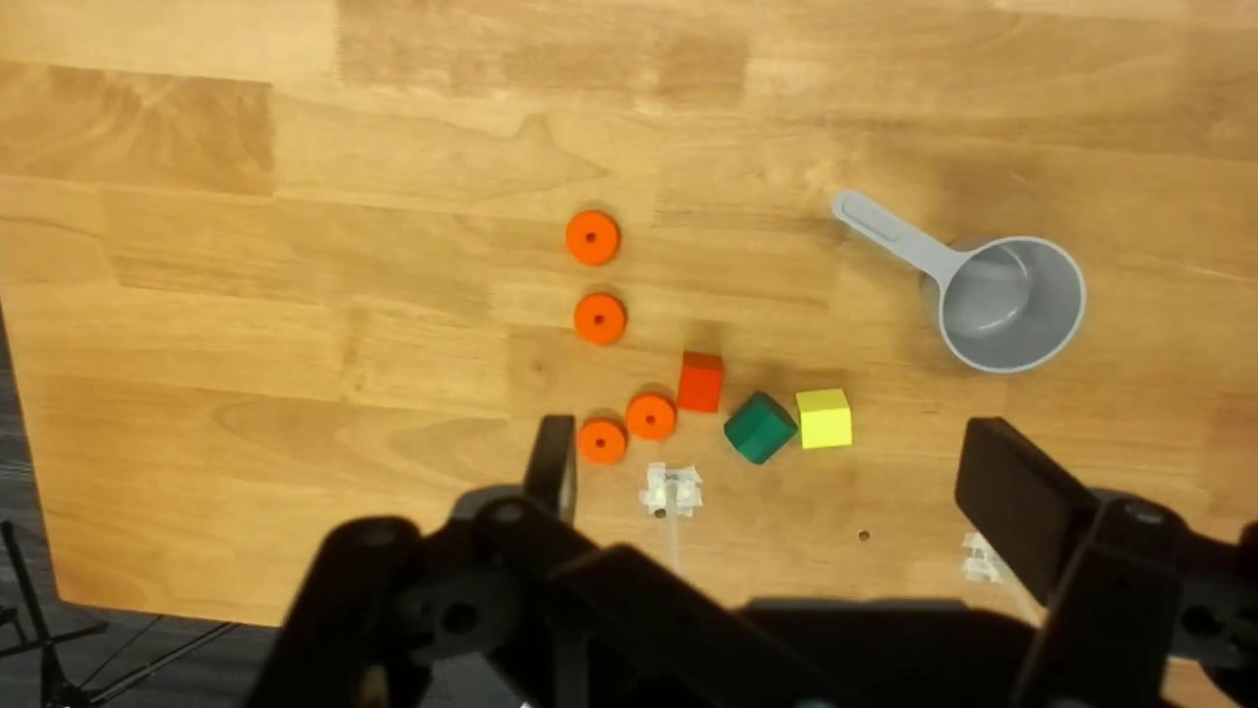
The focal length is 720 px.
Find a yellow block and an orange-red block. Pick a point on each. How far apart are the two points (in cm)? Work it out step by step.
Yellow block: pixel (825, 419), depth: about 50.4 cm
Orange-red block: pixel (701, 383), depth: about 49.8 cm
Offset in the image plane: about 9.1 cm
Depth offset = 50.4 - 49.8 = 0.6 cm
Distance = sqrt(offset in the image plane^2 + depth offset^2) = sqrt(9.1^2 + 0.6^2) = 9.1 cm
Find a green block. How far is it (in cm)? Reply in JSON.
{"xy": [762, 427], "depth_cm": 49.8}
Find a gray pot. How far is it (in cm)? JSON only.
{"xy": [1057, 306], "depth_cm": 46.2}
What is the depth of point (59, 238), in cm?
53.4
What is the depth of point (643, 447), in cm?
55.2
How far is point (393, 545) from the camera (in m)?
0.104
